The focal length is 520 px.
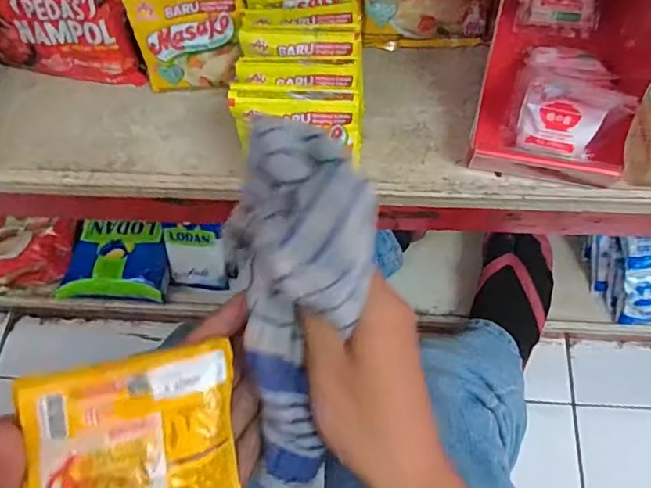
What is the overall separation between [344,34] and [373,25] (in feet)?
0.281

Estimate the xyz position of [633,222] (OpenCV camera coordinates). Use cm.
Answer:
(24.9, -1.7, 39.7)

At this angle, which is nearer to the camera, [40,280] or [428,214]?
[428,214]

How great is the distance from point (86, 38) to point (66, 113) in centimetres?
6.5

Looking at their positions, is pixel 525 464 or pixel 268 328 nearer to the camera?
pixel 268 328

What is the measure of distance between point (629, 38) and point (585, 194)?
168 mm

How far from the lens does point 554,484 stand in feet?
2.487

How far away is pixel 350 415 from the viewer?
0.253 metres

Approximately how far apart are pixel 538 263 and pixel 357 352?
53.3 centimetres

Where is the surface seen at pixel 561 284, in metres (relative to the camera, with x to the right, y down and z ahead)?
(0.370, 0.063, 0.786)

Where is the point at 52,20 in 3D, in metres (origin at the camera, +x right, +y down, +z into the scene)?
(-0.210, -0.174, 0.408)

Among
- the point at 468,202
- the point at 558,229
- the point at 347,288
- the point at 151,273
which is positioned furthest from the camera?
the point at 151,273

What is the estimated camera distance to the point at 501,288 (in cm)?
71.2

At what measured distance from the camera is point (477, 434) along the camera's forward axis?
313 millimetres

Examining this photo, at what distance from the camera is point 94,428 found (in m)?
0.221

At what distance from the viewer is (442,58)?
1.441 ft

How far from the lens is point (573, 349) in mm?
803

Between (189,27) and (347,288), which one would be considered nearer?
(347,288)

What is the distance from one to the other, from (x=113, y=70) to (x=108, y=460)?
33.5cm

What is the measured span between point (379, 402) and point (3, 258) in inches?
28.38

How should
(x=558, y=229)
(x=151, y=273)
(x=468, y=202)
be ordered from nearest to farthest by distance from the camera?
(x=468, y=202)
(x=558, y=229)
(x=151, y=273)

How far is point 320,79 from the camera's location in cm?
35.7

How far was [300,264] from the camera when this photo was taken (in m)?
0.236
